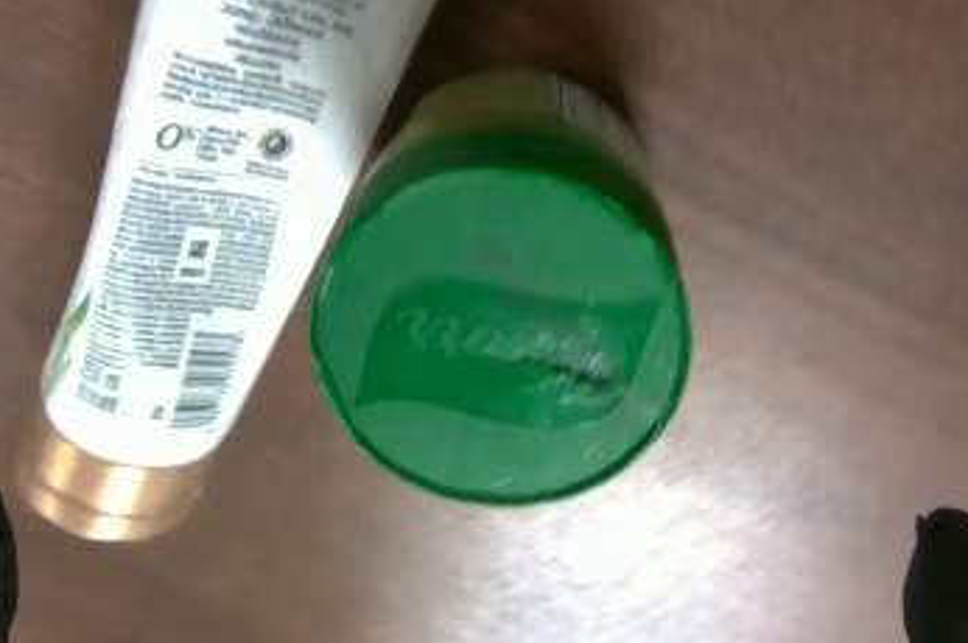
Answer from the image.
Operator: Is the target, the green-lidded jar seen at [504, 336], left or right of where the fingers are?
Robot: right
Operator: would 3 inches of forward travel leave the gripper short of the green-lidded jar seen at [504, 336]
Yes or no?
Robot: No.
